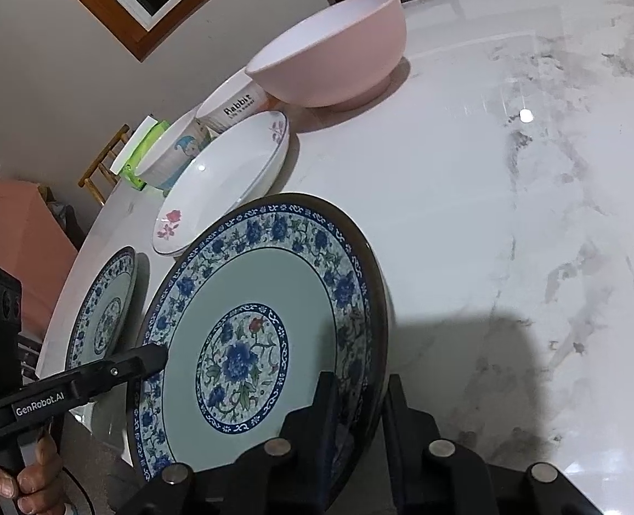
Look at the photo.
Q: From this vantage point, how far off is the spot at pixel [187, 50]?
(a) 2353 millimetres
(b) 1121 millimetres
A: (b) 1121 millimetres
Q: Along the optical axis, what's the offset from the spot at pixel [469, 502] to the spot at pixel [521, 42]?
(a) 177 millimetres
(b) 103 millimetres
(c) 60 millimetres
(d) 305 millimetres
A: (a) 177 millimetres
Q: Let me check the distance from the spot at pixel [521, 42] to the spot at pixel [235, 243].
(a) 146 millimetres
(b) 309 millimetres
A: (b) 309 millimetres
Q: Which has the larger distance to the camera, the spot at pixel [423, 447] or the spot at pixel [235, 243]?
(a) the spot at pixel [235, 243]
(b) the spot at pixel [423, 447]
A: (a) the spot at pixel [235, 243]
Q: please estimate depth for the spot at pixel [463, 142]
(a) 68 millimetres
(b) 114 millimetres
(c) 190 millimetres
(d) 318 millimetres
A: (c) 190 millimetres
Q: Say the depth of the spot at pixel [382, 172].
(a) 59 millimetres
(b) 140 millimetres
(c) 91 millimetres
(d) 214 millimetres
A: (d) 214 millimetres
Q: what is distance between the spot at pixel [423, 447] and the spot at pixel [187, 50]
(a) 2335 millimetres
(b) 961 millimetres
(c) 1498 millimetres
(d) 617 millimetres
A: (c) 1498 millimetres
